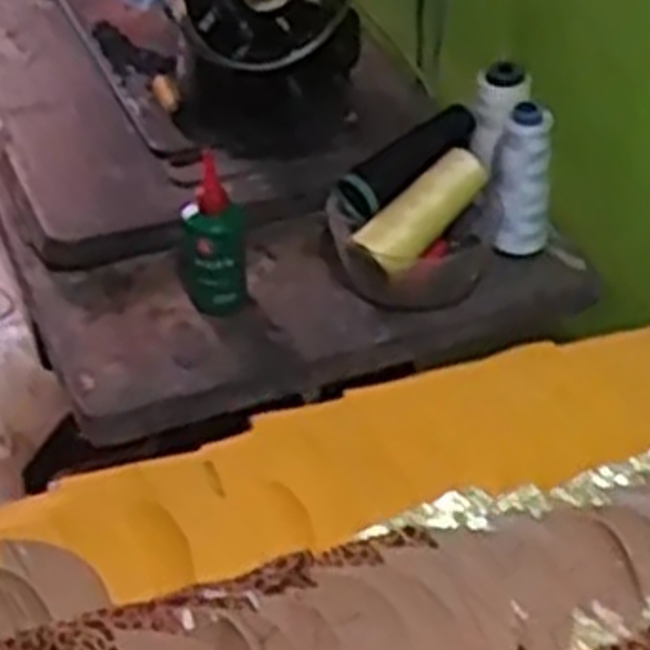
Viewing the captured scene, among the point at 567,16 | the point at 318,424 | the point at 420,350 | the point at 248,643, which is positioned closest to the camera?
the point at 248,643

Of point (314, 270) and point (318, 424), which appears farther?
point (314, 270)

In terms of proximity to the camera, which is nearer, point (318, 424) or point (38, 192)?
point (318, 424)

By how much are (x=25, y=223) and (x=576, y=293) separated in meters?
0.432

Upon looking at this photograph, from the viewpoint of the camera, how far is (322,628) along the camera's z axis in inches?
27.28

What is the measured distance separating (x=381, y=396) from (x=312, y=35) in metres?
0.337

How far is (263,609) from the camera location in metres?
0.699

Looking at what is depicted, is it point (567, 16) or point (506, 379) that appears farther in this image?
point (567, 16)

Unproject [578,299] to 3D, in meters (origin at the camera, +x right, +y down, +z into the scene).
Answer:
(0.189, -0.019, 0.966)

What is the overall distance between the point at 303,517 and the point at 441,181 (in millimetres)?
290

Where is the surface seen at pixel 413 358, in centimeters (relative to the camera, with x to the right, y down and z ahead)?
(6.3, 2.4, 92.0)

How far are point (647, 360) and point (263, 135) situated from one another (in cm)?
39.4

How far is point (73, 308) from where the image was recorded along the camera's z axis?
3.138 ft

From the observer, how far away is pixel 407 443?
2.619 feet

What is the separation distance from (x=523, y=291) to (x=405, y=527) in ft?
0.911

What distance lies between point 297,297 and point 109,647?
0.373 m

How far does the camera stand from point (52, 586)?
0.716 meters

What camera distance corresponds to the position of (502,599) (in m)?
0.700

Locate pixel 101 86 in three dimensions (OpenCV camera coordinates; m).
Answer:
(-0.191, -0.204, 1.126)

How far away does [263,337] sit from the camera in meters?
0.910

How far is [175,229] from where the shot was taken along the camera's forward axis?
98.3cm

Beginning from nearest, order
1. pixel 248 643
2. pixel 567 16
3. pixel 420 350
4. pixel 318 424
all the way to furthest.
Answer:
pixel 248 643, pixel 318 424, pixel 420 350, pixel 567 16

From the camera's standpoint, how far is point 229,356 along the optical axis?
0.895 metres
